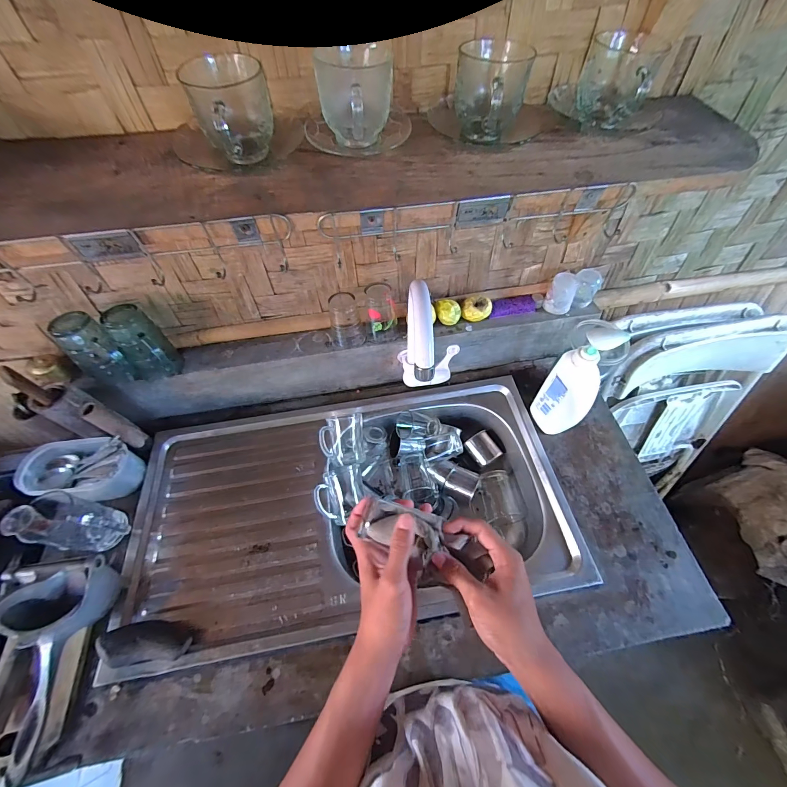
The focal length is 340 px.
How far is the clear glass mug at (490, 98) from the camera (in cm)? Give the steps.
Edge pixels: (493, 38), (493, 144)
Real size ≈ 11.8 cm
Apparent size = 144 - 38 = 106 px
Depth = focal length · real size / apparent size = 340 · 11.8 / 106 = 37.8 cm
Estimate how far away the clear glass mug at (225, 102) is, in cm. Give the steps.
Edge pixels: (233, 53), (233, 164)
Real size ≈ 11.4 cm
Apparent size = 164 - 53 = 111 px
Depth = focal length · real size / apparent size = 340 · 11.4 / 111 = 34.9 cm
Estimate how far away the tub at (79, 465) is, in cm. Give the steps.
Edge pixels: (15, 469), (146, 469)
Real size ≈ 23.6 cm
Apparent size = 146 - 15 = 131 px
Depth = focal length · real size / apparent size = 340 · 23.6 / 131 = 61.3 cm
